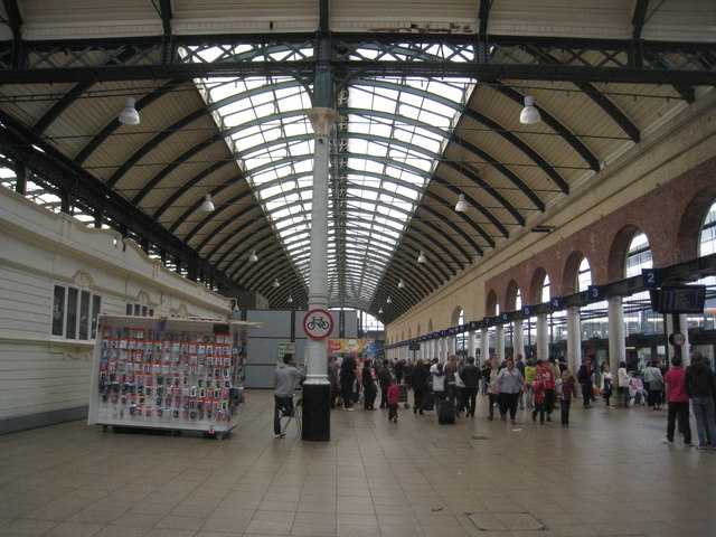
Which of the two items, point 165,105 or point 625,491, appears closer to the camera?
point 625,491

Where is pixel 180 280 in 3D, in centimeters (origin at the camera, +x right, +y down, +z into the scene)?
(-716, 47, 2353)

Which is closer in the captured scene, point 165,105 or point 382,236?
point 165,105

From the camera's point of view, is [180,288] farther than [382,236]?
No

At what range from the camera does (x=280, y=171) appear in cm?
2812

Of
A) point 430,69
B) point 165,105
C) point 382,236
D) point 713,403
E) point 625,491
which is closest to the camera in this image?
point 625,491

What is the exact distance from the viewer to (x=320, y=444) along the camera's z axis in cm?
1025

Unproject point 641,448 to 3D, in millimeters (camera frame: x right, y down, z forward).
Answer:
(4868, 3082, 10008)

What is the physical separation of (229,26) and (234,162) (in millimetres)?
12711

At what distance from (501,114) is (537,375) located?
950 centimetres

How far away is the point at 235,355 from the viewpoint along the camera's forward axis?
36.3 ft

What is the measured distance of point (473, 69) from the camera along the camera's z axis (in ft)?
39.3

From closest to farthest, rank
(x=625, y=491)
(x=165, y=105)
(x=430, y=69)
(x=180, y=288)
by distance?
(x=625, y=491) < (x=430, y=69) < (x=165, y=105) < (x=180, y=288)

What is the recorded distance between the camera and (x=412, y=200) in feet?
95.2

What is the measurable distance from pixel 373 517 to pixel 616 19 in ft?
36.9

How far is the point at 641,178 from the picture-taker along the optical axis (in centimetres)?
1670

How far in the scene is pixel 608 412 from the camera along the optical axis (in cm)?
1648

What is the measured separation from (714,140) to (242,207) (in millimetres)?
22234

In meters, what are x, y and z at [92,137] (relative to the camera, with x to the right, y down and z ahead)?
(-8.17, -4.04, 17.94)

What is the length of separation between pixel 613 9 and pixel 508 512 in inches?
420

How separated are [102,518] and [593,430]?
408 inches

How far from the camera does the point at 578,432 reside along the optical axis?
12.2 metres

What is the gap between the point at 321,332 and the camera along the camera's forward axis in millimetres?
11086
